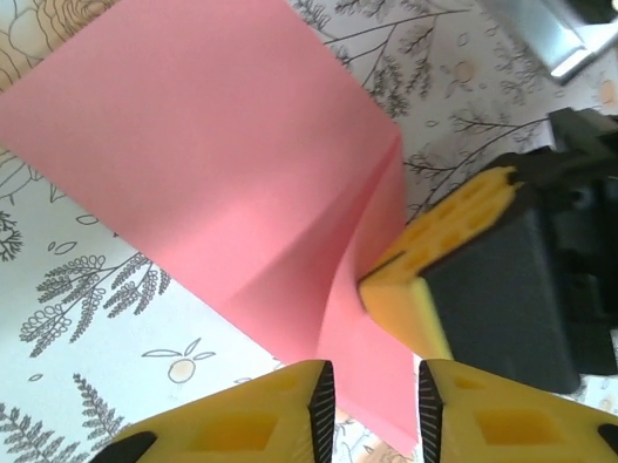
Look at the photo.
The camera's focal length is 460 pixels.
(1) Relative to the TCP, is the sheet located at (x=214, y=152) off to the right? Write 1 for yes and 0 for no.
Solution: 0
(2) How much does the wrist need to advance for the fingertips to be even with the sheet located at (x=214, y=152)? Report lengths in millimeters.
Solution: 77
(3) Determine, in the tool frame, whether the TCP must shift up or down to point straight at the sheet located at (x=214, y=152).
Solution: up
